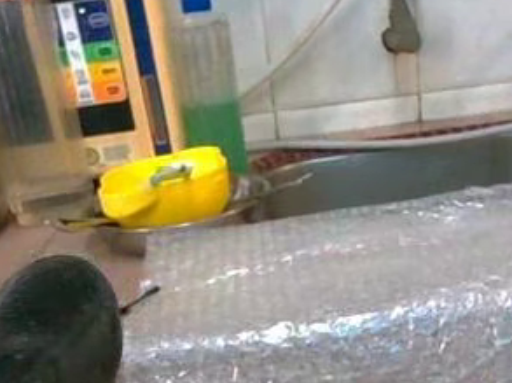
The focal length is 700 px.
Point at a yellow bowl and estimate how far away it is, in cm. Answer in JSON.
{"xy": [137, 198], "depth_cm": 54.8}
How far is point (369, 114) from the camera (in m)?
0.932
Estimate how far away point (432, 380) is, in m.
0.400
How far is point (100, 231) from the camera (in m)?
0.572
